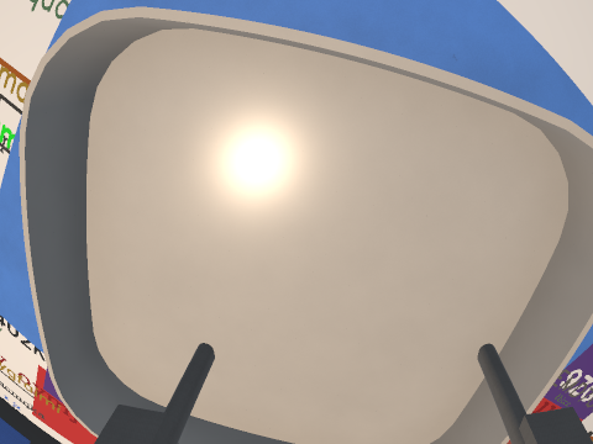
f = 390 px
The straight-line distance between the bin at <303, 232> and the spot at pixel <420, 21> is 0.128 m.
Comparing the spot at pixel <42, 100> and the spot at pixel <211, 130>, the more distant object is the spot at pixel <211, 130>.
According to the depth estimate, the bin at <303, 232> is 0.216 m from the camera.
